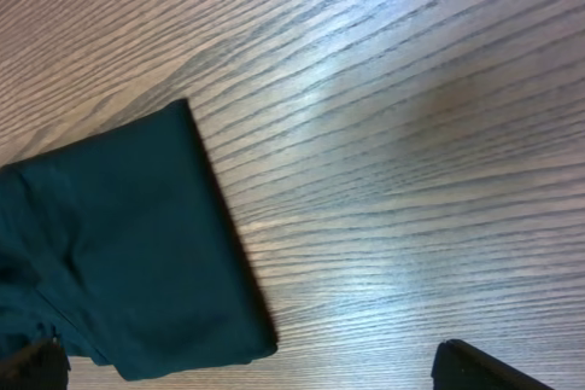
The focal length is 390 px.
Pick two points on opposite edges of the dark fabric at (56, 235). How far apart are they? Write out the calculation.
True size ≈ 21.1 cm
Edges: (31, 158), (99, 364)
Apparent size = √((99 - 31)² + (364 - 158)²) = 217 px
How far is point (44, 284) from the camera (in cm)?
36.7
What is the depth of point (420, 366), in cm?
28.2
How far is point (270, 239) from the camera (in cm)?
28.3
